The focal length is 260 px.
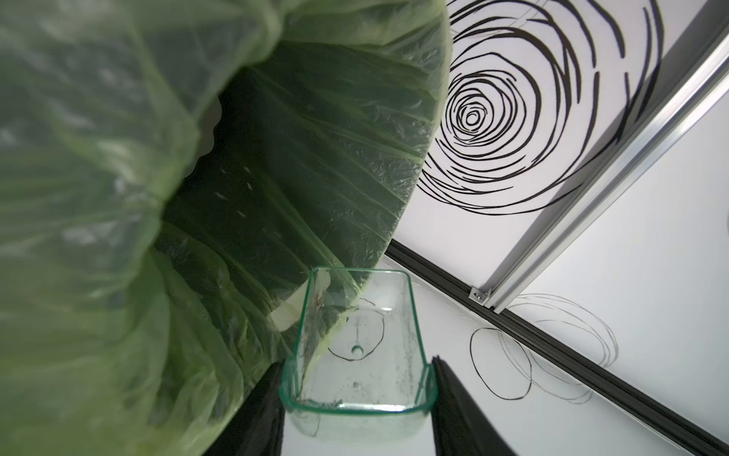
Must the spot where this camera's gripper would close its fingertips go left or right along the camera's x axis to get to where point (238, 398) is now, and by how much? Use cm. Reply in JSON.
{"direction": "left", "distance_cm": 5.3}

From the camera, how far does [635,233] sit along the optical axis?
33.1cm

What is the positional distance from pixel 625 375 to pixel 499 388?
0.725 feet

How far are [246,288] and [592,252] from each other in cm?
46.5

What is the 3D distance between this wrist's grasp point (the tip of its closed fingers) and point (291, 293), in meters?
0.11

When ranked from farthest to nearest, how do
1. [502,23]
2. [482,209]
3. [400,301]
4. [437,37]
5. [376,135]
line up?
[482,209] → [502,23] → [376,135] → [400,301] → [437,37]

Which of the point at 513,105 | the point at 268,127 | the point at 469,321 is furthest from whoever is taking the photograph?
the point at 469,321

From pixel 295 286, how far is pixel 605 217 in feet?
1.35

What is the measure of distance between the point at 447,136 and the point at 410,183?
0.826ft

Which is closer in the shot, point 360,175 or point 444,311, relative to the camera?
point 360,175

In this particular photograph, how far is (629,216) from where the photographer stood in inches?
12.80

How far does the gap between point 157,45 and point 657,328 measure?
1.990ft

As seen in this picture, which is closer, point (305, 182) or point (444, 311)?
point (305, 182)

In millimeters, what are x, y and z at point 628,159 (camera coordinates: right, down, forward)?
(299, -70, 279)

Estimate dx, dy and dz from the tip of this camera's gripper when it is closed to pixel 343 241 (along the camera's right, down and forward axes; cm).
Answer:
(-1.3, -3.9, 12.8)

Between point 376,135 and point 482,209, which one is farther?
point 482,209

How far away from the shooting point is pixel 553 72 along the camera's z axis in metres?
0.30

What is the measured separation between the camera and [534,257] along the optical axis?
399 millimetres

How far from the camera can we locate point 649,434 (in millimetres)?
429

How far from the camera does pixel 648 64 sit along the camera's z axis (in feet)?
0.83

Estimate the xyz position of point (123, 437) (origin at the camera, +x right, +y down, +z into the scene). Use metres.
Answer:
(-0.056, 0.047, 0.061)

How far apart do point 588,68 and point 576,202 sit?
0.14 metres

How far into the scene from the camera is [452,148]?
1.367 feet

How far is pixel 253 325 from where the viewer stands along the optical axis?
159mm

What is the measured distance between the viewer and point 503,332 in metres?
0.52

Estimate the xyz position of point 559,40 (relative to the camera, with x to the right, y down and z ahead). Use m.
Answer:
(0.225, -0.193, 0.282)

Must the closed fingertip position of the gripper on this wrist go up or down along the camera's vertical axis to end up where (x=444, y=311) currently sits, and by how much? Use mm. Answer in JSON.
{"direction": "down", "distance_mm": 114}
